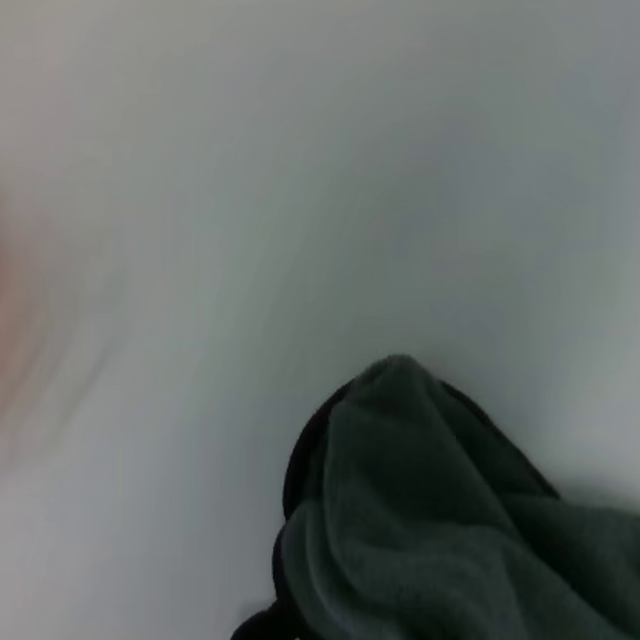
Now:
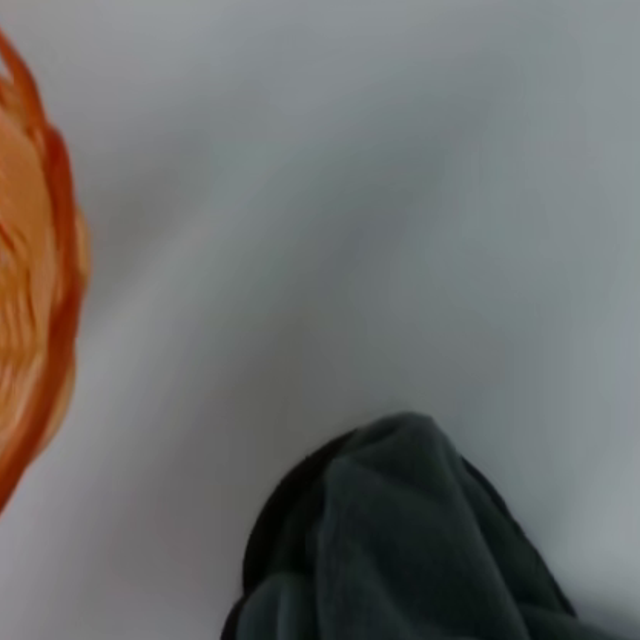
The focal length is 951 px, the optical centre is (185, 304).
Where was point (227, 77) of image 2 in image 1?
[181, 84]
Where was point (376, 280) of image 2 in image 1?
[338, 235]
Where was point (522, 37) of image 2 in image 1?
out of view
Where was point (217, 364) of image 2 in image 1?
[215, 332]
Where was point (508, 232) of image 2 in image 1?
[446, 173]
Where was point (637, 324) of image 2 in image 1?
[573, 232]
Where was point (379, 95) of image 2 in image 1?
[314, 74]
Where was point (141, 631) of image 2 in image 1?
[192, 566]
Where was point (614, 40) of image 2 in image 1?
out of view
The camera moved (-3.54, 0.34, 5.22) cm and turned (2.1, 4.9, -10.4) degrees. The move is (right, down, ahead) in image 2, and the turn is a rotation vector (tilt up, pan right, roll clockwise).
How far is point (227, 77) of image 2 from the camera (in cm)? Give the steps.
Match in image 1: (181, 84)
Lens distortion: small
Corrected for the turn = (181, 84) rotated by (-2.1, -4.9, 10.4) degrees = (137, 115)
Parallax in x = 137 - 227 = -90 px
Pixels from centre = 137 - 185 = -48 px
Depth = (focal length * move right - pixels from centre * move ahead) / parallax = (951 * (-3.54) - (-48) * 5.22) / (-90) = (-3366.54 - (-250.56)) / (-90) = -3115.98 / (-90) = 34.6 cm
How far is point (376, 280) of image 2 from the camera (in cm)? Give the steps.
Match in image 1: (338, 235)
Lens distortion: small
Corrected for the turn = (338, 235) rotated by (-2.1, -4.9, 10.4) degrees = (262, 291)
Parallax in x = 262 - 376 = -114 px
Pixels from centre = 262 - 185 = 77 px
Depth = (focal length * move right - pixels from centre * move ahead) / parallax = (951 * (-3.54) - 77 * 5.22) / (-114) = (-3366.54 - 401.94) / (-114) = -3768.48 / (-114) = 33.1 cm
